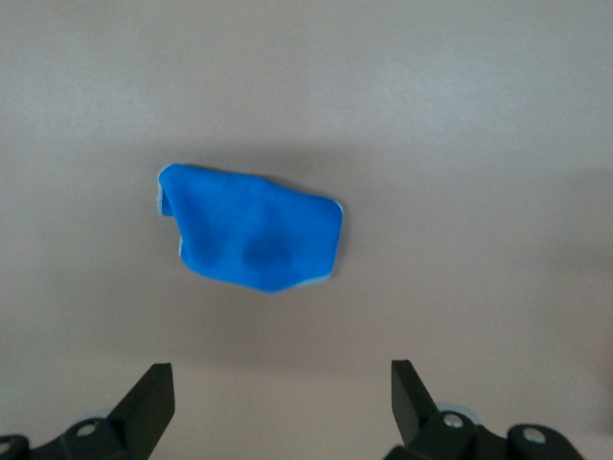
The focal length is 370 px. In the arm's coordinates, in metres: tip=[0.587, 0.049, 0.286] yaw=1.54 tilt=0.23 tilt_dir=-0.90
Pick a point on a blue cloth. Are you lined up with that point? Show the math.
Blue cloth: pixel (256, 234)
Spot straight below the gripper: (339, 220)
Offset right in the picture ≈ -0.096 m
Offset up in the picture ≈ -0.016 m
Picture right, in the arm's axes = (cos(yaw), sin(yaw)) = (cos(1.54), sin(1.54)) = (0.031, 1.000)
Picture up, in the arm's axes = (-sin(yaw), cos(yaw)) = (-1.000, 0.031)
Move = offset right × picture right + offset up × picture up = -0.096 × (0.031, 1.000) + (-0.016) × (-1.000, 0.031) = (0.013, -0.096) m
New position = tip + move = (0.587, 0.049) + (0.013, -0.096) = (0.600, -0.047) m
Distance to move = √(0.013² + (-0.096)²) = 0.097 m
Lined up (within 0.02 m)? 0.097 ≥ 0.02, so no
